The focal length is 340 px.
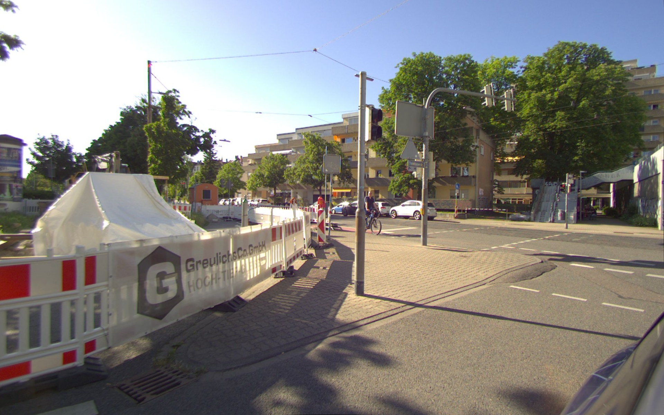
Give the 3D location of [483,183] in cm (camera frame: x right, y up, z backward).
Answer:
(1921, 243, -4237)

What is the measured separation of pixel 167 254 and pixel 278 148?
71.4m

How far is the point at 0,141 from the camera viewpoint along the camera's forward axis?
16.5m

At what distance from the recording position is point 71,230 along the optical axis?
1037cm

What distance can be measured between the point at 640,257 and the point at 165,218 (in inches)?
563

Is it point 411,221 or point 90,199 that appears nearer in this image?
point 90,199

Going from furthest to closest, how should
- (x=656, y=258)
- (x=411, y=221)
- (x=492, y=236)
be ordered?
(x=411, y=221)
(x=492, y=236)
(x=656, y=258)

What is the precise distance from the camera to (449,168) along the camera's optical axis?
43.0 m

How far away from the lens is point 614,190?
2607 inches

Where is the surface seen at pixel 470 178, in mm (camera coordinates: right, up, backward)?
(16715, 2798, -40148)

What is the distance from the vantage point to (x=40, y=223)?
10809 millimetres

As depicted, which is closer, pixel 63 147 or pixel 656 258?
pixel 656 258

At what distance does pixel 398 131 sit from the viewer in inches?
449

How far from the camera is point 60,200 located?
34.5 feet

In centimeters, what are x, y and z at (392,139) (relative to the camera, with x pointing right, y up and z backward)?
(777, 730, -4089)

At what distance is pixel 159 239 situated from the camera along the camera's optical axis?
10390 mm

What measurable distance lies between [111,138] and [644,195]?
179 ft

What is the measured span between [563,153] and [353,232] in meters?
39.7

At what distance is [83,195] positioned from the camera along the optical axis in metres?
10.9

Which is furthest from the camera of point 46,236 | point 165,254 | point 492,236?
point 492,236

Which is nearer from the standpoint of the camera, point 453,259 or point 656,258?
point 453,259

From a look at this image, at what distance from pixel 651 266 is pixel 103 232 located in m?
14.2

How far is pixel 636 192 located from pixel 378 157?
97.2 ft
